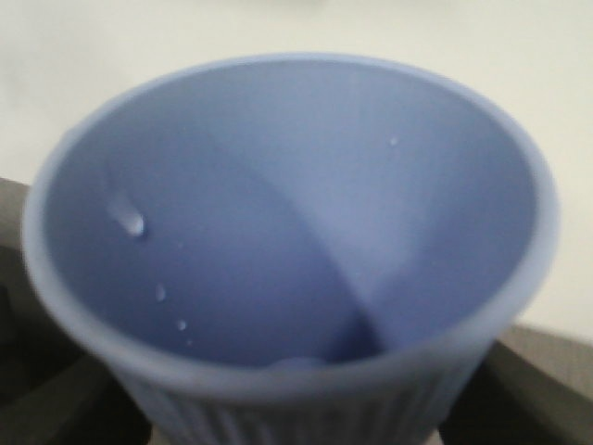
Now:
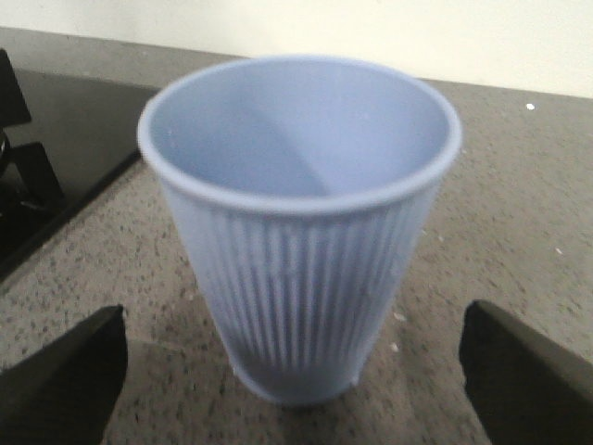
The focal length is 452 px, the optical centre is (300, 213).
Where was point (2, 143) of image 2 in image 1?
out of view
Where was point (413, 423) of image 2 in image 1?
out of view
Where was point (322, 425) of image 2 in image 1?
out of view
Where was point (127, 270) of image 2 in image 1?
out of view
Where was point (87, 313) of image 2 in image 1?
out of view
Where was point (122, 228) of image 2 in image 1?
out of view
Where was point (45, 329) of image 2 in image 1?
out of view
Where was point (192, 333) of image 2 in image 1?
out of view
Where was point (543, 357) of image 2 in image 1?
on the gripper
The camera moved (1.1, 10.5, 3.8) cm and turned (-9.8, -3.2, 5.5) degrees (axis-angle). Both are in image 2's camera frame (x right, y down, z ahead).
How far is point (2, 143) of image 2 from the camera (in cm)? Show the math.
Match in image 1: out of view, so can't triangulate
Estimated depth ~ 29.2 cm
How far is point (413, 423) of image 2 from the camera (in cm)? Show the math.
Match in image 1: out of view, so can't triangulate
Estimated depth ~ 16.4 cm
